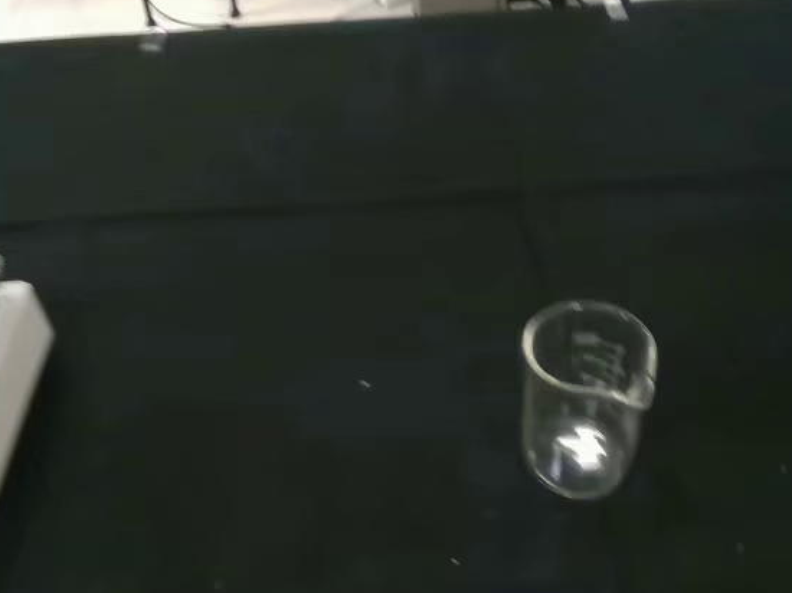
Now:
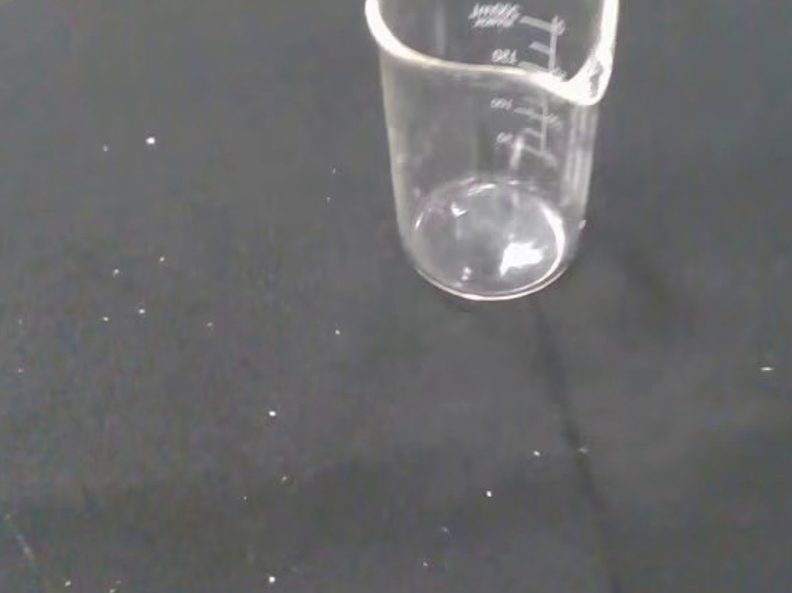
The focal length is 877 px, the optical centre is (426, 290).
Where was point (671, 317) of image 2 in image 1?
[686, 514]
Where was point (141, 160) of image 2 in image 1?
[361, 396]
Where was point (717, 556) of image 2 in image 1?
out of view
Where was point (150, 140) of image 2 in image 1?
[364, 382]
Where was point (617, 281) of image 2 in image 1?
[654, 489]
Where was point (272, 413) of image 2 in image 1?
[455, 562]
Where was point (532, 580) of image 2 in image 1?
out of view
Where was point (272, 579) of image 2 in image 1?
out of view
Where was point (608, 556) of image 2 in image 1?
out of view
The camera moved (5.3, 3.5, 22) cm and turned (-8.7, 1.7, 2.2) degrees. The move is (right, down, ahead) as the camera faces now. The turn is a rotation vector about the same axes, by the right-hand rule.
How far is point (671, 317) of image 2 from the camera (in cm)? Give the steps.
Match in image 1: (686, 514)
Lens distortion: small
With the camera's turn undone = (686, 514) rotated by (8.7, -1.7, -2.2) degrees = (657, 366)
Disparity in y = 366 - 317 = 49 px
Pixels from centre = 366 - 290 = 76 px
Depth = (focal length · move down - pixels from centre · move ahead) / disparity = (877 · 3.5 - 76 · 22) / 49 = (3069.5 - 1672) / 49 = 1397.5 / 49 = 28.5 cm
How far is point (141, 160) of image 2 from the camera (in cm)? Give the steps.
Match in image 1: (361, 396)
Lens distortion: small
With the camera's turn undone = (361, 396) rotated by (8.7, -1.7, -2.2) degrees = (337, 265)
Disparity in x = 337 - 141 = 196 px
Pixels from centre = 337 - 426 = -89 px
Depth = (focal length · move right - pixels from centre · move ahead) / disparity = (877 · 5.3 - (-89) · 22) / 196 = (4648.1 - (-1958)) / 196 = 6606.1 / 196 = 33.7 cm
